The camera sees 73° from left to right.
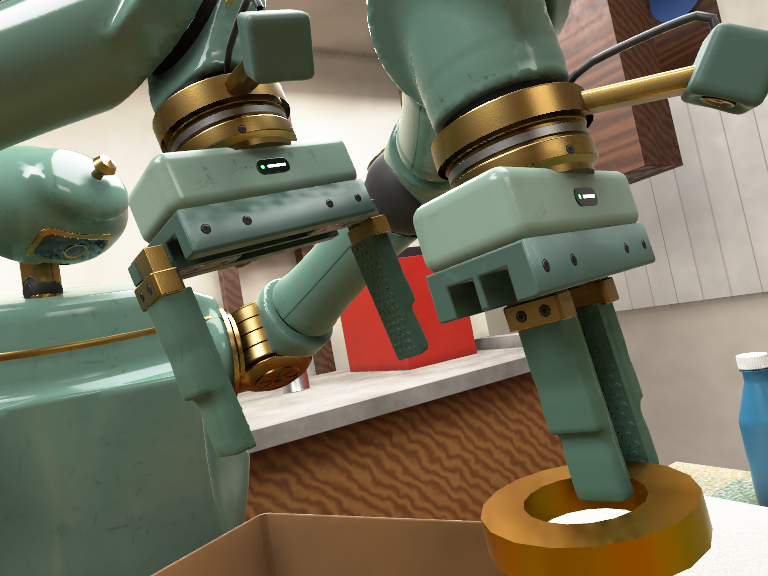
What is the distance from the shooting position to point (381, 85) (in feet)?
10.448

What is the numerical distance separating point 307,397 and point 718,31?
1.589 meters

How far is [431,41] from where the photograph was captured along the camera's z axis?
0.716 feet

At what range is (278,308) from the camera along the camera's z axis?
0.625 m

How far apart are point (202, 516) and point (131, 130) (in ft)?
7.547

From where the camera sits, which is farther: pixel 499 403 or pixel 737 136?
pixel 737 136

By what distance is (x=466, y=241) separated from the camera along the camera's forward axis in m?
0.190

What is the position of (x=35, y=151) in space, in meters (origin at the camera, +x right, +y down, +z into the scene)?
(-0.350, -0.137, 0.525)

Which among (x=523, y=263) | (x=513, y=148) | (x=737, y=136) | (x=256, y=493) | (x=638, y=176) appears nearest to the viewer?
(x=523, y=263)

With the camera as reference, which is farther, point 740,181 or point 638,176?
point 740,181

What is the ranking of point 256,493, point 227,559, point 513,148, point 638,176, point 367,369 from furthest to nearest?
point 367,369 > point 638,176 > point 256,493 > point 227,559 > point 513,148

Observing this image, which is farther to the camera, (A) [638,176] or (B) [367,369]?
(B) [367,369]

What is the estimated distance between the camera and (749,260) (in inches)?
93.58

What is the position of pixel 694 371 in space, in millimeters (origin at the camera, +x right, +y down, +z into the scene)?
(1595, 429, 2684)

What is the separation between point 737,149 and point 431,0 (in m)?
2.713

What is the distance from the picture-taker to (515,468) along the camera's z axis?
165.4cm

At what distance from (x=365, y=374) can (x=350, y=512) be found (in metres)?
0.770

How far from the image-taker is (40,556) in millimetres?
507

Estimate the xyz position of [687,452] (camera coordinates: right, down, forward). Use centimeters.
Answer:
(160.9, 87.2, 277.0)

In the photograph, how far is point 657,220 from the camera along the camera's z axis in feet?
8.925

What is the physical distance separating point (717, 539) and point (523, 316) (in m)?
0.506

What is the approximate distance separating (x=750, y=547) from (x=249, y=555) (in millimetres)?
510

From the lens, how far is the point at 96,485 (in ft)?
1.750
